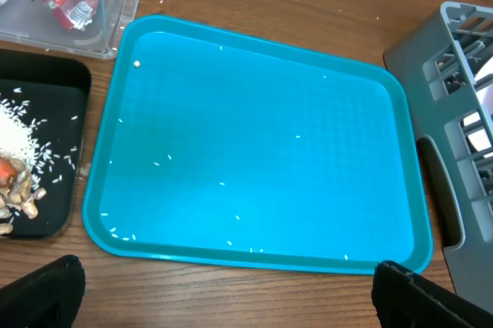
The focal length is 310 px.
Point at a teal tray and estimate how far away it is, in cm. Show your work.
Position in the image: (256, 136)
Opposite edges: (99, 132), (418, 160)
Span in the image = sqrt((418 - 99)**2 + (160 - 132)**2) = 320 px
Actual span ~ 41.0 cm
Depth = focal length * actual span / span in the image = 310 * 41.0 / 320 = 39.7 cm
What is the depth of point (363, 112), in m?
0.439
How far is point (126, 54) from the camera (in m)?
0.364
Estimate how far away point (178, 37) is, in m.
0.402
